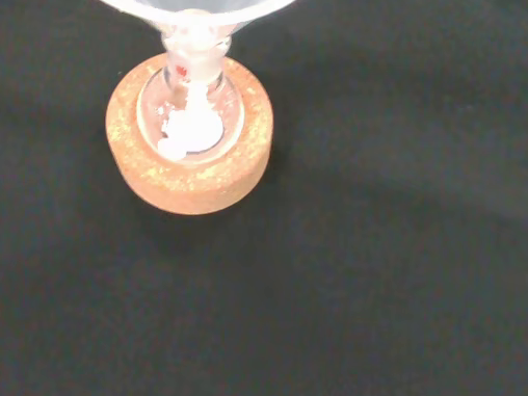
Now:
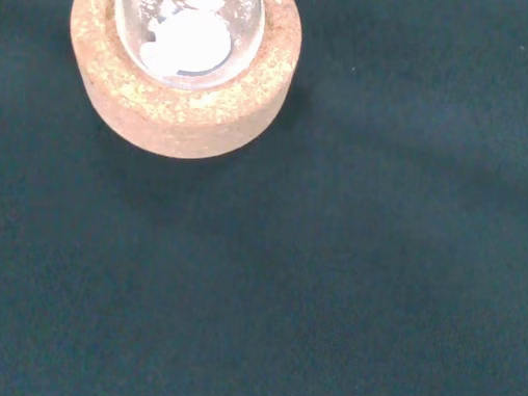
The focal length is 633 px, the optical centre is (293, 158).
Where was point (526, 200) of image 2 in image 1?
[459, 214]
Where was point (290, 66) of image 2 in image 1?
[266, 139]
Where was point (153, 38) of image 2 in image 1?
[166, 136]
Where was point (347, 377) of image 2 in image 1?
[333, 362]
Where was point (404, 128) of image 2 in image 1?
[361, 171]
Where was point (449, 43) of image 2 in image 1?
[390, 100]
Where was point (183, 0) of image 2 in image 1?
[184, 108]
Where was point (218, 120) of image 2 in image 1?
[218, 185]
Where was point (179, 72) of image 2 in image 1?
[187, 153]
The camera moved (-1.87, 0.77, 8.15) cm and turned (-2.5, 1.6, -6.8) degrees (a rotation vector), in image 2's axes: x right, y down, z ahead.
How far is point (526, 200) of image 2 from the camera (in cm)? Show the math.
Match in image 1: (459, 214)
Lens distortion: small
Corrected for the turn = (459, 214) rotated by (2.5, -1.6, 6.8) degrees = (434, 204)
Parallax in x = 434 - 526 = -92 px
Pixels from centre = 434 - 293 = 141 px
Depth = (focal length * move right - pixels from centre * move ahead) / parallax = (633 * (-1.87) - 141 * 8.15) / (-92) = (-1183.71 - 1149.15) / (-92) = -2332.86 / (-92) = 25.4 cm
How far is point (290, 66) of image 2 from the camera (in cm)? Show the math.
Match in image 1: (266, 139)
Lens distortion: small
Corrected for the turn = (266, 139) rotated by (2.5, -1.6, 6.8) degrees = (252, 107)
Parallax in y = 107 - 66 = 41 px
Pixels from centre = 107 - 158 = -51 px
Depth = (focal length * move down - pixels from centre * move ahead) / parallax = (633 * 0.77 - (-51) * 8.15) / 41 = (487.41 - (-415.65)) / 41 = 903.06 / 41 = 22.0 cm
